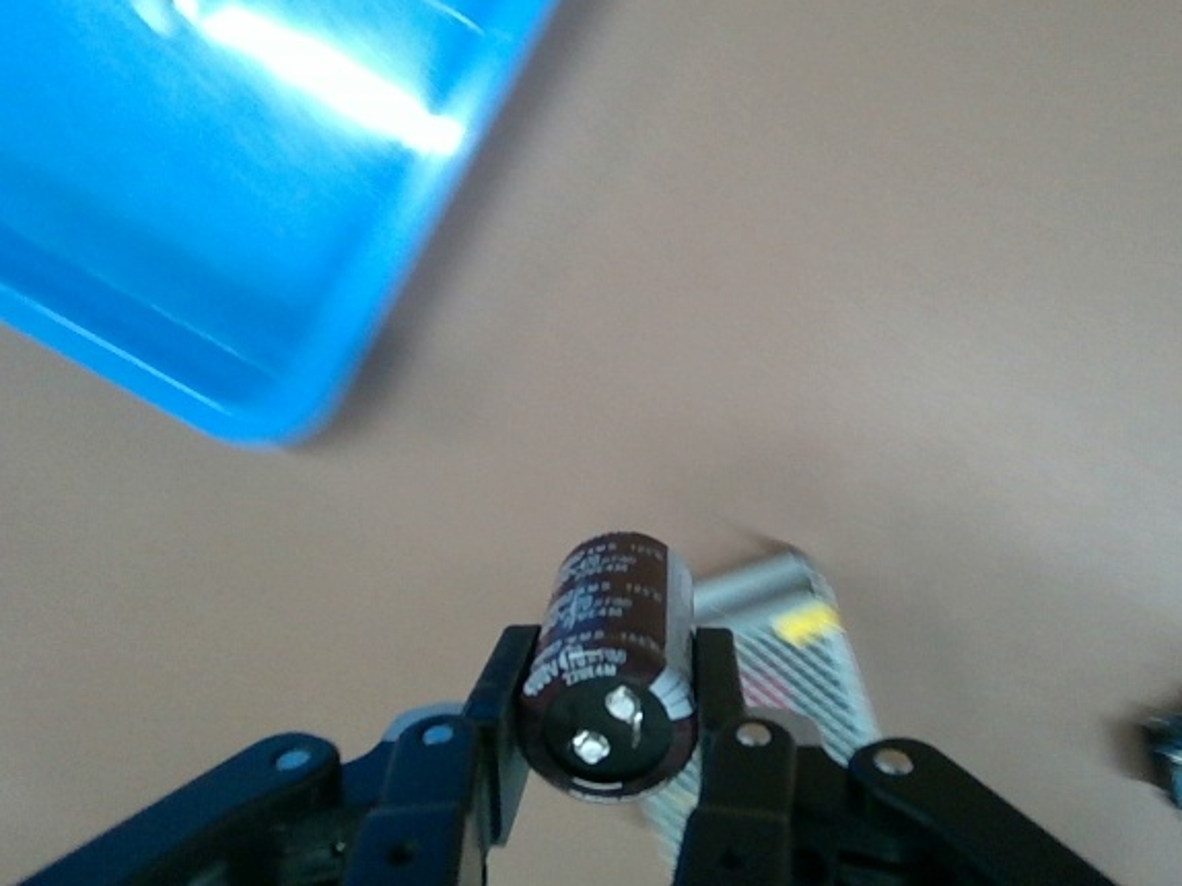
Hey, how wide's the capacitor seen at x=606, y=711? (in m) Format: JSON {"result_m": 0.028}
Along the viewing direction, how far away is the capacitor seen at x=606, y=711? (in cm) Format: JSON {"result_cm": 13.4}
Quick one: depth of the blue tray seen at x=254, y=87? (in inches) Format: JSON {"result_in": 12.5}
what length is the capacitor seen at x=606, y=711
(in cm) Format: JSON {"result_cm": 5.3}
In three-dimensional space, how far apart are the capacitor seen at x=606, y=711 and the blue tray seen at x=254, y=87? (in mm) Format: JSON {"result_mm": 299}
